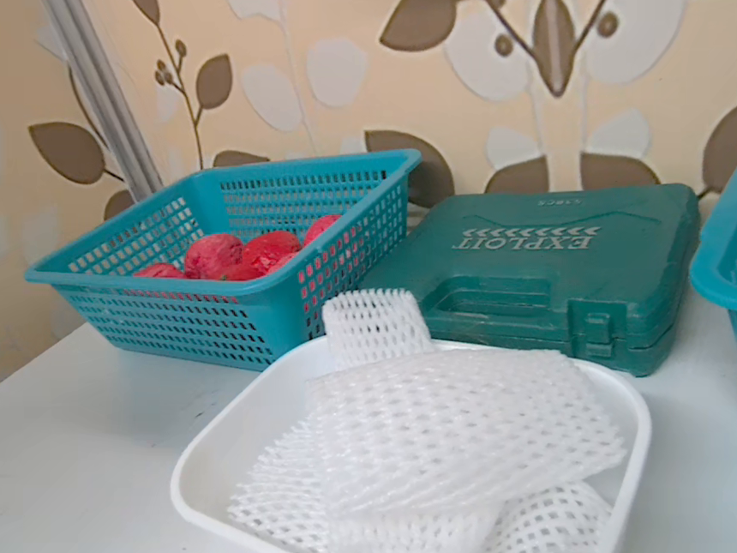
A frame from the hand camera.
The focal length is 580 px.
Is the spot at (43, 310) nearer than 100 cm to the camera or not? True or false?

true

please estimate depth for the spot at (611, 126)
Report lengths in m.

Estimated at 0.517 m.

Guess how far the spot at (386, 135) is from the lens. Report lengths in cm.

The depth is 64.3 cm.

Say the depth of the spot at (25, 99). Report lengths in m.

The camera is 0.766 m from the spot at (25, 99).

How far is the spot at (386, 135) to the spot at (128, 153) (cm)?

Close to 41.7 cm.

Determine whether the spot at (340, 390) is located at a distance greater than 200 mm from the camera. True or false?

true

